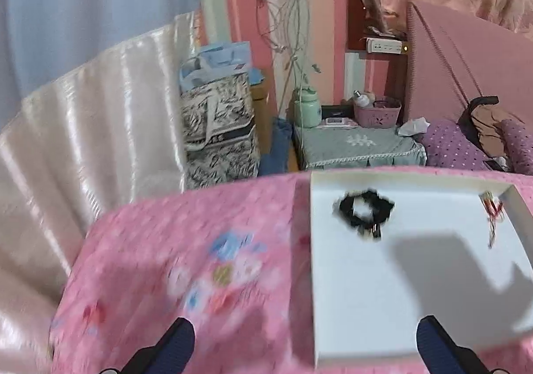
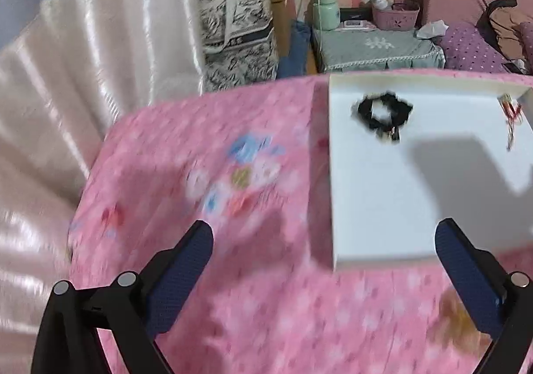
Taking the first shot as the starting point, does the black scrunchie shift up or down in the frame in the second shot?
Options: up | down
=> up
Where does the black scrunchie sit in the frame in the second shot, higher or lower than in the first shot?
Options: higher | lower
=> higher
